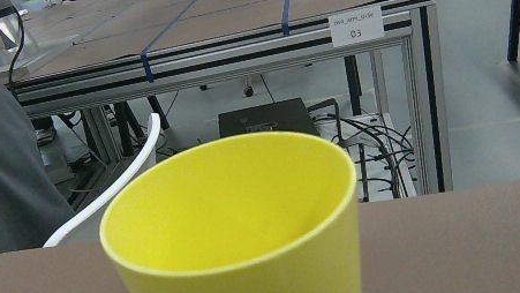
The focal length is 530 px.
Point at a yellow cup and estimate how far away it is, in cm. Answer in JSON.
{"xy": [245, 263], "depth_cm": 13.0}
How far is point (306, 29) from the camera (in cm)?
85.6
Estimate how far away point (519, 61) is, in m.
2.587
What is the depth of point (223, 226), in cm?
19.6
